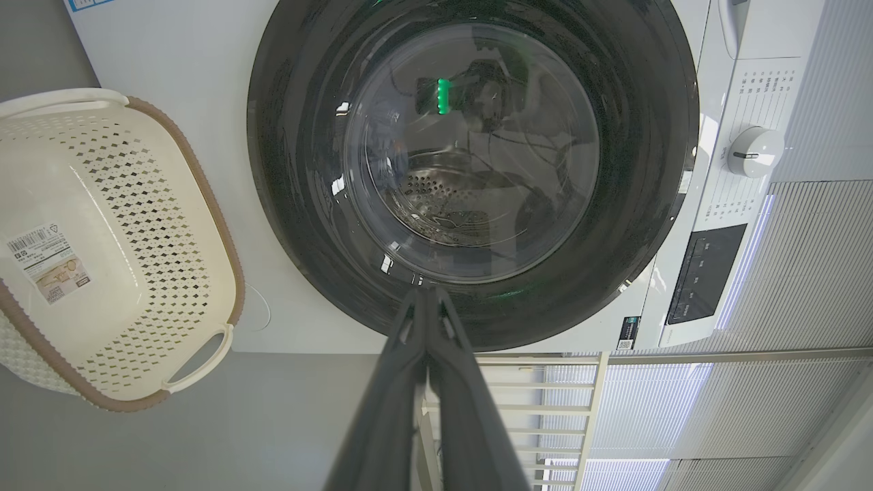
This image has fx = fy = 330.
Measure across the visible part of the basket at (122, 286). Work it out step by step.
Physical size ≈ 28.6 cm
Edges: (122, 94), (122, 411)
Size in pixels = 411 − 94 = 317 px
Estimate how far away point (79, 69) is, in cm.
35.3
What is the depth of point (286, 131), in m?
0.332
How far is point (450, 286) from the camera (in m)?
0.424
